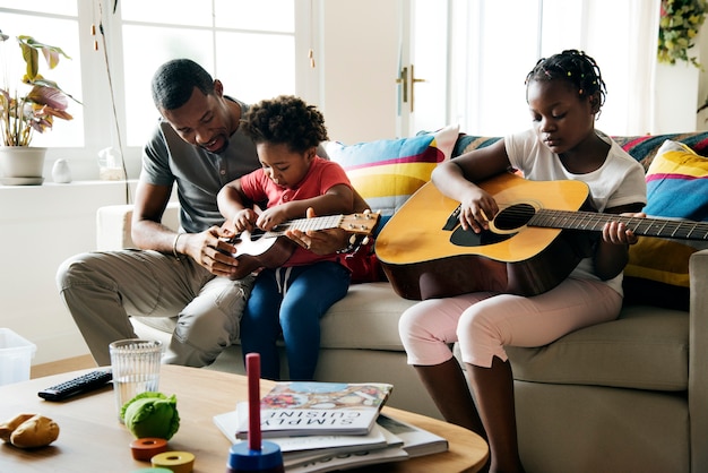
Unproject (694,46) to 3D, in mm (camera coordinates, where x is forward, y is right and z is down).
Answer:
(5234, 2380, -1322)

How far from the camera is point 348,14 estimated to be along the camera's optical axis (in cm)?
381

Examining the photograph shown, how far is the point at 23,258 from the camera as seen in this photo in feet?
9.28

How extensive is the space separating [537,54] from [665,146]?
318 centimetres

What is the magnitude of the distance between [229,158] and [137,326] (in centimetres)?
59

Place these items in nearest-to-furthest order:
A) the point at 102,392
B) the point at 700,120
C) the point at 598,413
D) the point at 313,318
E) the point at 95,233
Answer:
the point at 102,392 < the point at 598,413 < the point at 313,318 < the point at 95,233 < the point at 700,120

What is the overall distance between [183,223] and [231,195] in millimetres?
301

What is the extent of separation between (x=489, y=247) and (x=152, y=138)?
1051 mm

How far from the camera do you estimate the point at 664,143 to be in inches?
76.2

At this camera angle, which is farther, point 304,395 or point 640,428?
point 640,428

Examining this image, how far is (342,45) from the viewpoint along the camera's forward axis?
3.81 meters

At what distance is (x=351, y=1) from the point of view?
3809 mm

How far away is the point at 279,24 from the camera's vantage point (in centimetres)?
365

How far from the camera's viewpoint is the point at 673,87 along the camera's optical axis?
5.21 m

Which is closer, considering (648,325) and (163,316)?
(648,325)

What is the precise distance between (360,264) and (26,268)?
1440 millimetres

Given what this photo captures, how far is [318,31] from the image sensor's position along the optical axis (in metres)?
3.77

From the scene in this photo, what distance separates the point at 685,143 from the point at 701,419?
774 mm

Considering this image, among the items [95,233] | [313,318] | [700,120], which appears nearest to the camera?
[313,318]

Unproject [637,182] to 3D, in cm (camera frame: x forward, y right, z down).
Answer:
(164, 62, -12)

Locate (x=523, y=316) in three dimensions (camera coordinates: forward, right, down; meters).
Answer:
(1.56, 0.35, 0.17)

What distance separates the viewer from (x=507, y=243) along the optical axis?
1.63 meters

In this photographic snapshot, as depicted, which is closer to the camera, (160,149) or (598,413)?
(598,413)
